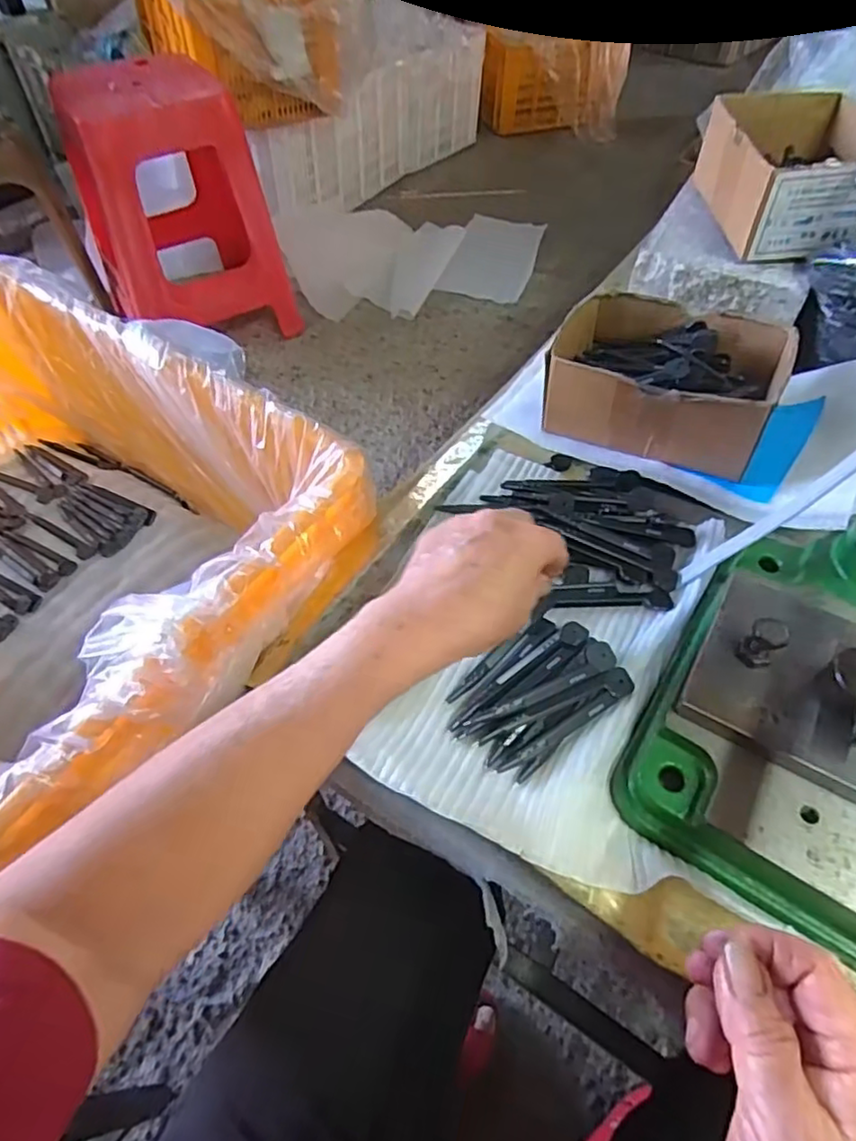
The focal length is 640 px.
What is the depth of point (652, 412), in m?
0.47
